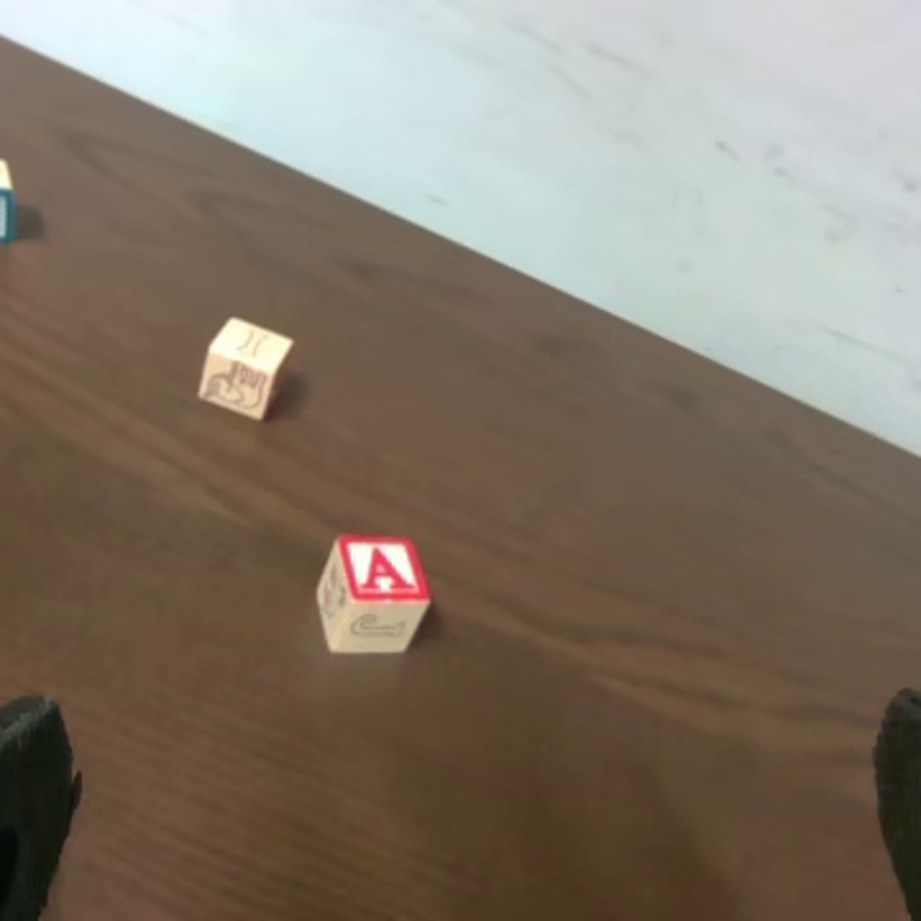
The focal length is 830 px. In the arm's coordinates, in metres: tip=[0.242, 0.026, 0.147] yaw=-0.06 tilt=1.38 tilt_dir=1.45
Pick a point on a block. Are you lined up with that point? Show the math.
Block: at (374, 584)
Going straight down, the gripper lands: below the picture
Error right in the picture ~ 0.011 m
Error up in the picture ~ 0.151 m
Picture right, in the arm's axes = (cos(yaw), sin(yaw)) = (cos(-0.06), sin(-0.06)) = (0.998, -0.060)
Picture up, in the arm's axes = (-sin(yaw), cos(yaw)) = (0.060, 0.998)
Move = error right * picture right + error up * picture up = 0.011 * (0.998, -0.060) + 0.151 * (0.060, 0.998) = (0.020, 0.150) m
New position = tip + move = (0.242, 0.026) + (0.020, 0.150) = (0.262, 0.176) m
Distance to move = sqrt(0.020**2 + 0.150**2) = 0.151 m
Lined up (within 0.02 m)? 0.151 >= 0.02, so no
